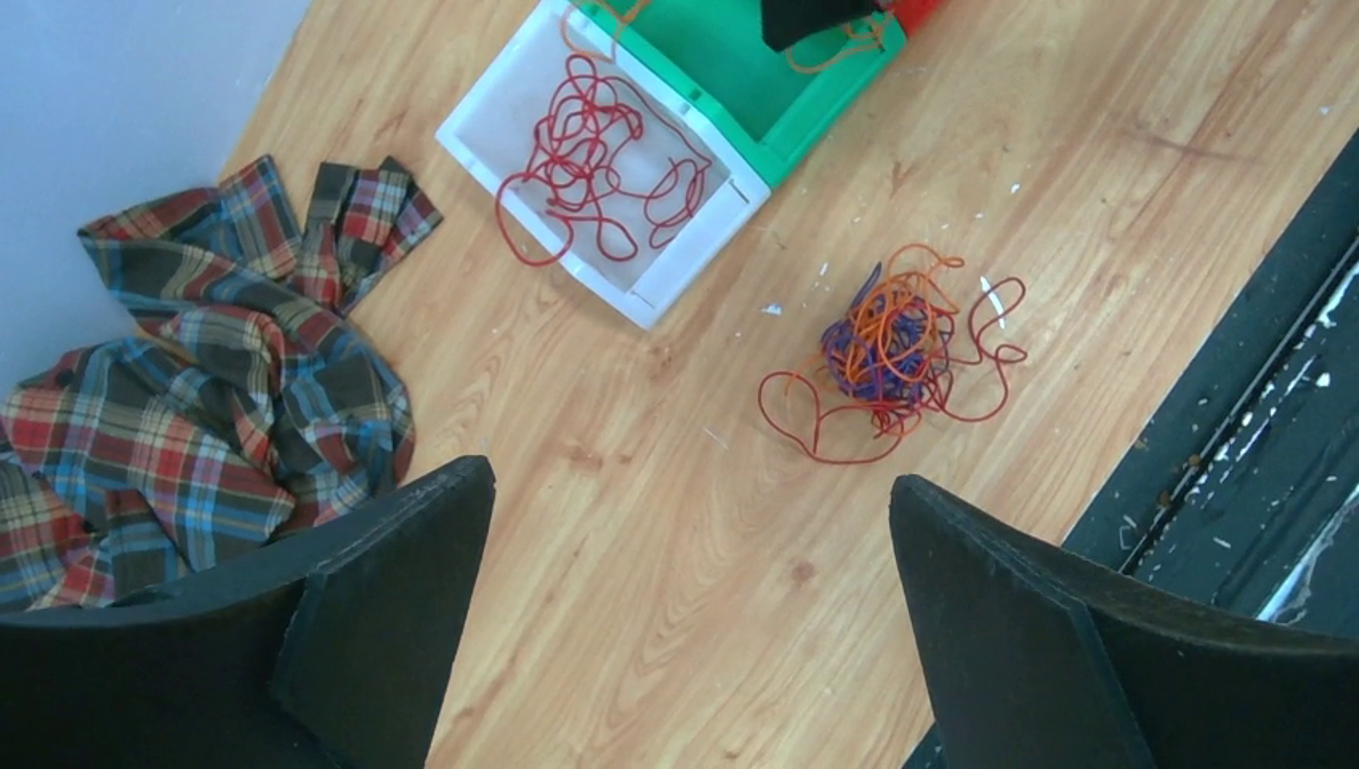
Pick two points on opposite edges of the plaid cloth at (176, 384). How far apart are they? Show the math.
Physical size ≈ 30.0 cm
Edge pixels: (16, 384), (404, 384)
Apparent size = 404 - 16 = 388 px
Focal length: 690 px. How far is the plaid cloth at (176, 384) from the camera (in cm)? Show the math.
Depth = focal length × physical size / apparent size = 690 × 30.0 / 388 = 53.4 cm
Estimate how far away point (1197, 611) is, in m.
0.079
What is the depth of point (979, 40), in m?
0.437
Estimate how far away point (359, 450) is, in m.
0.516
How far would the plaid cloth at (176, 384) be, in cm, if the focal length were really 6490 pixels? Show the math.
Depth = focal length × physical size / apparent size = 6490 × 30.0 / 388 = 501.8 cm
